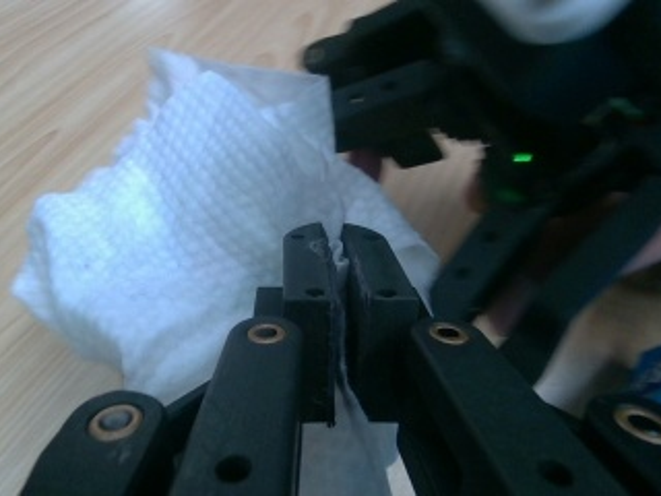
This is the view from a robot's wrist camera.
[request] Relative to the camera, is the spot at 114,63 nearer than the spot at 387,339?
[reply] No
[request] How far is the white wipe at 193,226 from where the picture was taken? (in meters)
[reply] Roughly 0.102 m
[request] The spot at 108,193 — depth? (in meters)
[reply] Roughly 0.105 m
[request] Of the spot at 575,91 and the spot at 571,377, which lies nearer to the camera?
[reply] The spot at 575,91
[request] What's the distance to the spot at 178,298 from the camera position? (in meters)
[reply] Roughly 0.094 m
[request] Looking at this photo, what's the depth of the spot at 300,257? (in meters)
[reply] Roughly 0.091 m
[request] Calculate the distance from the spot at 114,63 to the white wipe at 193,226. (in meters)
[reply] Roughly 0.213 m
